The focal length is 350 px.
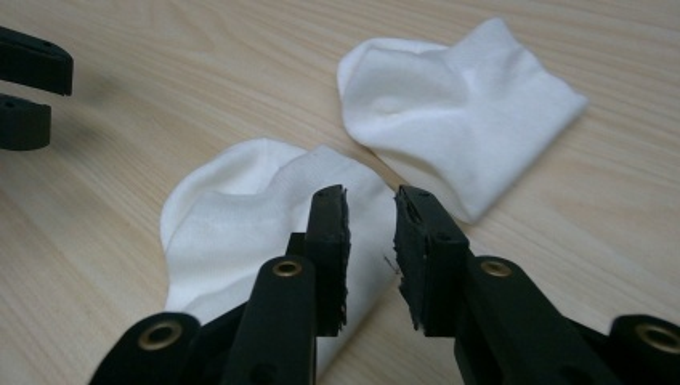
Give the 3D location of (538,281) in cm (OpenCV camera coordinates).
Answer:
(7.3, 3.3, 12.8)

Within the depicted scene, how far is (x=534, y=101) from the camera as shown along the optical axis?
0.151 meters

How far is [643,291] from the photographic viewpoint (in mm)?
122

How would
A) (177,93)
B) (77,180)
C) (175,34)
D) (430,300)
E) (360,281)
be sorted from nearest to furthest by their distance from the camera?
(430,300) → (360,281) → (77,180) → (177,93) → (175,34)

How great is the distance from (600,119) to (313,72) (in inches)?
5.57

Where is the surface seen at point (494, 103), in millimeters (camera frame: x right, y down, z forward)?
(67, -38, 150)

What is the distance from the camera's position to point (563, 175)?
14.7 centimetres

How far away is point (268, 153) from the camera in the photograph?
166 millimetres

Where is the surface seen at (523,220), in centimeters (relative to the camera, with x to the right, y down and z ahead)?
(7.4, 1.1, 13.9)

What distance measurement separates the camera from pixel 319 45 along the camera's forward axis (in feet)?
0.663

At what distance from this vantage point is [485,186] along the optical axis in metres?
0.134

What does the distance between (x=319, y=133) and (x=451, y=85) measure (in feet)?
0.210

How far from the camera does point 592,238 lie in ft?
0.435

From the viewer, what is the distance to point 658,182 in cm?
14.1

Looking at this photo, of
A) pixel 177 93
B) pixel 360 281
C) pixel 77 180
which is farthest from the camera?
pixel 177 93

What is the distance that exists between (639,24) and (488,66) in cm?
10.1

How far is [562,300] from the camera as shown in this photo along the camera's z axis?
12.4 cm

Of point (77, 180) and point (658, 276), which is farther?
point (77, 180)

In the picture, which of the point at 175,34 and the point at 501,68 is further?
the point at 175,34

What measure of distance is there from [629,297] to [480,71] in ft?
0.342

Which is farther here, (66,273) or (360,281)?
(66,273)

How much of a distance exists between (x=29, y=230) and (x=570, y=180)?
0.806ft

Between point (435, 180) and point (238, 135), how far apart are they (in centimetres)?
10.0
